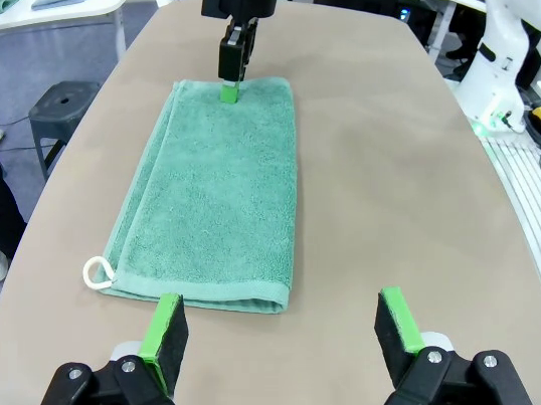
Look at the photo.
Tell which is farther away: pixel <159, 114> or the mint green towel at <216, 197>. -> The more distant is pixel <159, 114>.
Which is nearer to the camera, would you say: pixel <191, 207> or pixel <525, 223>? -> pixel <191, 207>
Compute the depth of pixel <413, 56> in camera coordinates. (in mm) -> 678 mm or so.
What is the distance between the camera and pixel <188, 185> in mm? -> Roughly 396 mm from the viewpoint.
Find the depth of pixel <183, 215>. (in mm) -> The depth is 369 mm.
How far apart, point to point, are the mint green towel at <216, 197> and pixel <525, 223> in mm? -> Roughly 603 mm in a straight line.
